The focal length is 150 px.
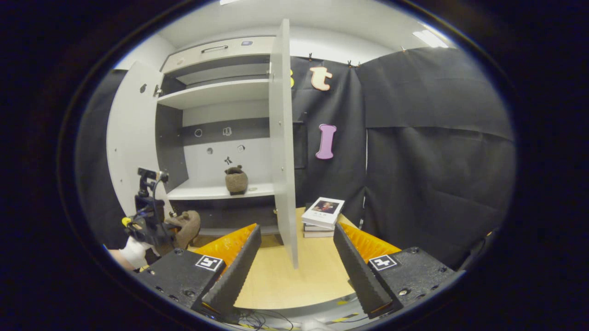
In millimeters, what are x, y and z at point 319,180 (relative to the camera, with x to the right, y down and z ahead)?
(198, 109, 1151)

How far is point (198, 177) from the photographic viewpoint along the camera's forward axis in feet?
2.270

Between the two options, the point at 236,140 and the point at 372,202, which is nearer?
the point at 236,140

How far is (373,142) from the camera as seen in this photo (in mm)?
1034

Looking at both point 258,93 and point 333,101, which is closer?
point 258,93

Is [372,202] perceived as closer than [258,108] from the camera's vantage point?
No

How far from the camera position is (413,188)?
2.280 feet

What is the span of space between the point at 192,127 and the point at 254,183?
500 mm

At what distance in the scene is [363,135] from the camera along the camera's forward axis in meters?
1.102

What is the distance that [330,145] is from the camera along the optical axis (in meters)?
1.098

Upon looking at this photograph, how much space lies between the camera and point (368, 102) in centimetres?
97.1

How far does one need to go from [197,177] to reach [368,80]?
1470 mm

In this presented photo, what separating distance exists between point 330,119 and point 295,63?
0.623m

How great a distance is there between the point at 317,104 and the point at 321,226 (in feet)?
3.132

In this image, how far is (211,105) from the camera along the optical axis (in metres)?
0.616

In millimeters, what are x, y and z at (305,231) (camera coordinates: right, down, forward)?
(57, 366, 691)

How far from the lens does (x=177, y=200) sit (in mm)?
490
